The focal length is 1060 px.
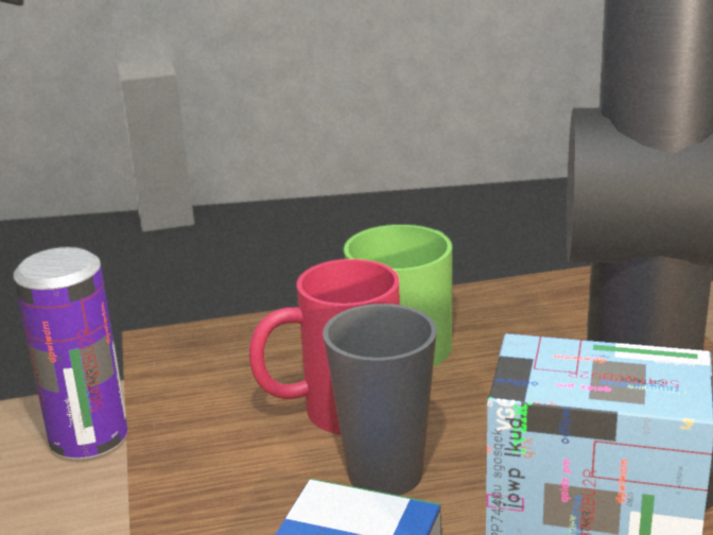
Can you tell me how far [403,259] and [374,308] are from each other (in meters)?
0.171

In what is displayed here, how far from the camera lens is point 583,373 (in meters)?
0.489

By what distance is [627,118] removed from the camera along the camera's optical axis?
547 mm

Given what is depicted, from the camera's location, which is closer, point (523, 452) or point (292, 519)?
point (523, 452)

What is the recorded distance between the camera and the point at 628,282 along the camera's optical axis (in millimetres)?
578

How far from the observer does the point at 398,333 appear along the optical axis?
656 millimetres

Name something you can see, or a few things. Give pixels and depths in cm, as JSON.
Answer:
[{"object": "can", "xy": [72, 351], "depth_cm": 65.7}, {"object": "cup", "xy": [382, 392], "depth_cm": 60.7}]

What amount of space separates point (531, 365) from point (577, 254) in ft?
0.322

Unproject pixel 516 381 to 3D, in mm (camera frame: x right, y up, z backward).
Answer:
(73, -52, -485)

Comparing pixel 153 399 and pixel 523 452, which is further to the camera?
pixel 153 399

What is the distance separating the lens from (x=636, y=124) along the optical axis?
0.545 metres

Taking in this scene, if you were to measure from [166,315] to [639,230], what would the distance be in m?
2.267

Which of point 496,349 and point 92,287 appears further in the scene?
point 496,349

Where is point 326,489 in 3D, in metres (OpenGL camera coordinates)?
(-0.018, -0.129, -0.616)

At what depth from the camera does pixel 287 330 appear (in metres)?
0.841

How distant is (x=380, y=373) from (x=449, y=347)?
0.203 metres

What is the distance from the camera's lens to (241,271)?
2.938 m

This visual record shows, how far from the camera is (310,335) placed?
2.261ft
